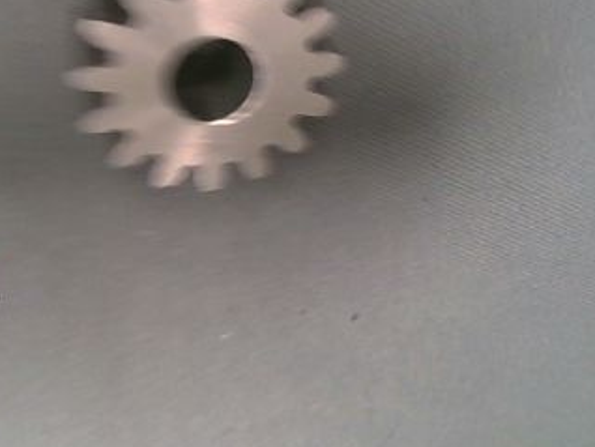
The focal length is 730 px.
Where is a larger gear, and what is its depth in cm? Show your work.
Position in the image: (204, 8)
Edge pixels: (75, 70), (339, 70)
Apparent size = 339 - 75 = 264 px
True size ≈ 3.9 cm
Distance from the camera = focal length × true size / apparent size = 730 × 3.9 / 264 = 10.8 cm
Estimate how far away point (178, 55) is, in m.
0.111
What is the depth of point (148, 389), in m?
0.179
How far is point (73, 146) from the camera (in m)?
0.140
